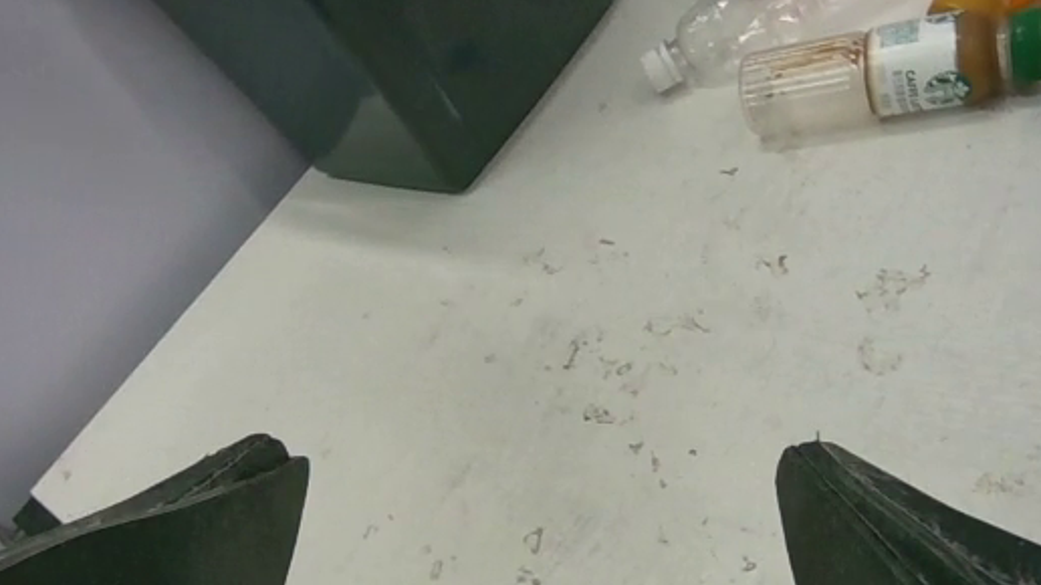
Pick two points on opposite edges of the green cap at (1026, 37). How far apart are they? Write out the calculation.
Physical size ≈ 3.9 cm
Edge pixels: (1025, 11), (1030, 85)
Apparent size = √((1030 - 1025)² + (85 - 11)²) = 74 px
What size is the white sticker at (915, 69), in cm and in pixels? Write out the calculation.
Physical size ≈ 5.1 cm
Edge pixels: (906, 21), (924, 109)
Apparent size = √((924 - 906)² + (109 - 21)²) = 90 px
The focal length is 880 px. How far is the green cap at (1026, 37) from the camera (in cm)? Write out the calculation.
Distance = focal length × physical size / apparent size = 880 × 3.9 / 74 = 46.4 cm
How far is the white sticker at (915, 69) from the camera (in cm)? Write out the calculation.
Distance = focal length × physical size / apparent size = 880 × 5.1 / 90 = 49.9 cm
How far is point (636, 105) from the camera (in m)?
0.662
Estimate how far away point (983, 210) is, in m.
0.461
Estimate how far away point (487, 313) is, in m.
0.593
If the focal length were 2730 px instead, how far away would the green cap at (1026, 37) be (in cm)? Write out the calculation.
Distance = focal length × physical size / apparent size = 2730 × 3.9 / 74 = 143.9 cm
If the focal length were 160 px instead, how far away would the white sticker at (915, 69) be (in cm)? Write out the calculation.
Distance = focal length × physical size / apparent size = 160 × 5.1 / 90 = 9.1 cm
